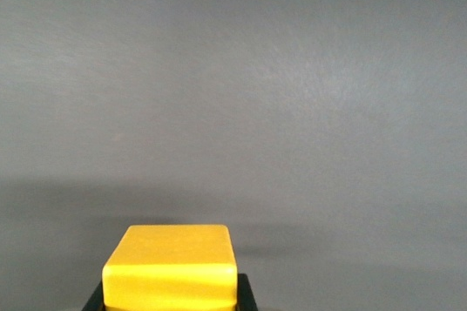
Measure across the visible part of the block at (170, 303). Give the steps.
Real size ≈ 5.0 cm
Endpoints: (103, 303), (237, 303)
Apparent size = 237 - 103 = 134 px
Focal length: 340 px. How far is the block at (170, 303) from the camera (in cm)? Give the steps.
Distance = focal length * real size / apparent size = 340 * 5.0 / 134 = 12.7 cm
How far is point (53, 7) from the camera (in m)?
0.238
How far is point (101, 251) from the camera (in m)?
0.266
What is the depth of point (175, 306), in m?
0.123
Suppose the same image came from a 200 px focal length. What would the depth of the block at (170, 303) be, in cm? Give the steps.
Distance = focal length * real size / apparent size = 200 * 5.0 / 134 = 7.5 cm
